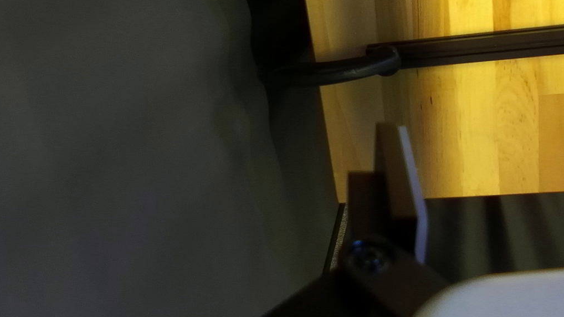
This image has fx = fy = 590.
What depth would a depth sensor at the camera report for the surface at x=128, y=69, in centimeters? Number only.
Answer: 42.2
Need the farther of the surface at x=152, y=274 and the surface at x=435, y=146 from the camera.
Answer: surface at x=435, y=146
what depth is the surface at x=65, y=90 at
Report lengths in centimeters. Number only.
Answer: 36.2
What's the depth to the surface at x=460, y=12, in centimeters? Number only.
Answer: 47.4
